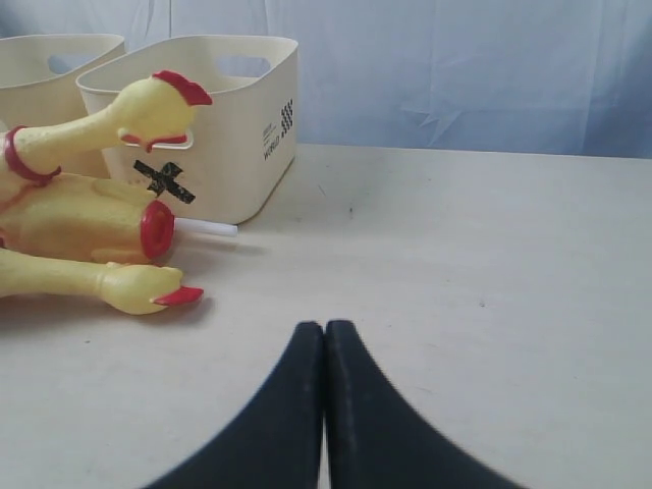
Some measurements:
### How far away does point (41, 115) sit from the point where this was shot?
Around 19.2 inches.

### What's the length of the vector from point (552, 364) to point (234, 444)?
Roughly 13.4 inches in a straight line.

### What's the distance to point (234, 444) from the camera position?
Depth: 2.7 inches.

### i need the depth for point (152, 277)
Approximately 15.4 inches.

### I want to know how far point (257, 337) is from point (152, 277).
They're about 3.7 inches apart.

